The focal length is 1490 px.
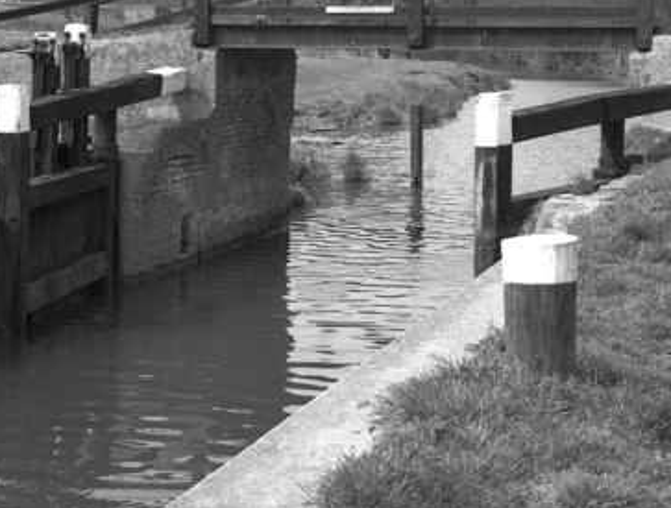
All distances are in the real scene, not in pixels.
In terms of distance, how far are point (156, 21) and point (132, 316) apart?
473 centimetres

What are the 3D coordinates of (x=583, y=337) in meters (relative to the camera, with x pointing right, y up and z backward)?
(1.07, -0.36, -6.44)

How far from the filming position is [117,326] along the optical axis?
13.3m

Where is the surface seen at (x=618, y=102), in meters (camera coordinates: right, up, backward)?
(2.48, 1.33, -13.06)

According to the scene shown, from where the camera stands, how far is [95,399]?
34.5 ft

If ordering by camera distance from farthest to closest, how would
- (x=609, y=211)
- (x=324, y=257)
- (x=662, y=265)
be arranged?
(x=324, y=257)
(x=609, y=211)
(x=662, y=265)

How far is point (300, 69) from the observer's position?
40.2 m

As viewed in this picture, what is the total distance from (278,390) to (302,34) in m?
6.44

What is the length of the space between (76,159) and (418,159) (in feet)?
32.7

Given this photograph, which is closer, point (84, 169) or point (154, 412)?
point (154, 412)

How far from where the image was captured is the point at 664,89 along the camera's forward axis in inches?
563

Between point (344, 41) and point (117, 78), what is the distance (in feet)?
8.54

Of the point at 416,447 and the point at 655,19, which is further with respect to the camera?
the point at 655,19

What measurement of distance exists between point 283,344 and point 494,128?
2625mm

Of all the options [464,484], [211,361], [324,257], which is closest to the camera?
[464,484]

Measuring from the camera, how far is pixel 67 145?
564 inches

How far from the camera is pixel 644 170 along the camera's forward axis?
12.1 metres

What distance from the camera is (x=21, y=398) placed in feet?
34.7

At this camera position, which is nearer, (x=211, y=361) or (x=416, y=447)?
(x=416, y=447)

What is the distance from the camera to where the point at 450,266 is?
1639 cm

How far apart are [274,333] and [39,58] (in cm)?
340

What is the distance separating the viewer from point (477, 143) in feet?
38.2

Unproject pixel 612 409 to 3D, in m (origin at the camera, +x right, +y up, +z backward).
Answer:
(1.00, -0.56, -5.41)
